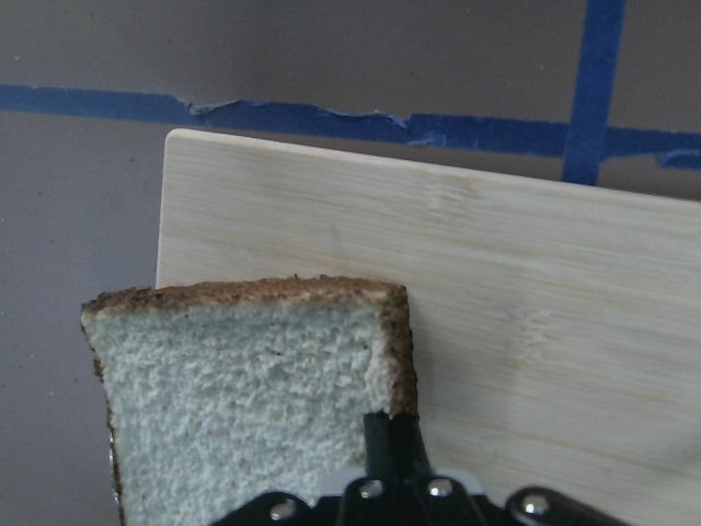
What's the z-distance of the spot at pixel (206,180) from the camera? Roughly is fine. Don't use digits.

Seventeen centimetres.

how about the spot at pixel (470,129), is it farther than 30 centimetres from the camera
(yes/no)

No.

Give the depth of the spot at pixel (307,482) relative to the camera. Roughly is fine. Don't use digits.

Sixteen centimetres.

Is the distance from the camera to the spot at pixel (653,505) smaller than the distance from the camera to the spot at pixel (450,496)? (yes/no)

No.

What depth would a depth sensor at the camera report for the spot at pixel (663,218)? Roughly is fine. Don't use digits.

Thirteen centimetres.

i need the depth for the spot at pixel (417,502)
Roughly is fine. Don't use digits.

Eleven centimetres.

